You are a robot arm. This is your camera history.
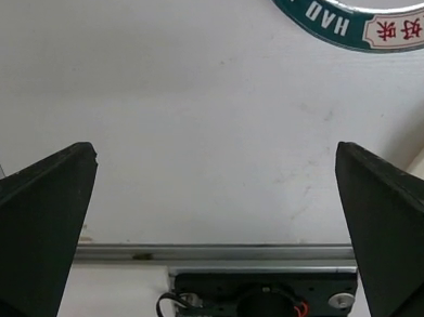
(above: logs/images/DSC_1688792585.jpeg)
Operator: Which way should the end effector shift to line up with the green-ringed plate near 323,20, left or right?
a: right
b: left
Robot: a
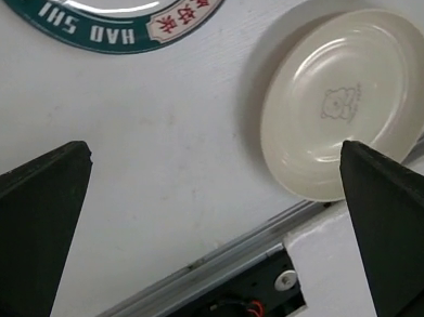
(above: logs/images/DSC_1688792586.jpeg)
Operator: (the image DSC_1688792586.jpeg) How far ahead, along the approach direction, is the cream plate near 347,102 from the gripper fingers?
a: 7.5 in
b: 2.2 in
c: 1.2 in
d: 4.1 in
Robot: a
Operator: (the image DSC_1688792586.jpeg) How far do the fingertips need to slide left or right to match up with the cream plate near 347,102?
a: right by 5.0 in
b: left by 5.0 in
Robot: a
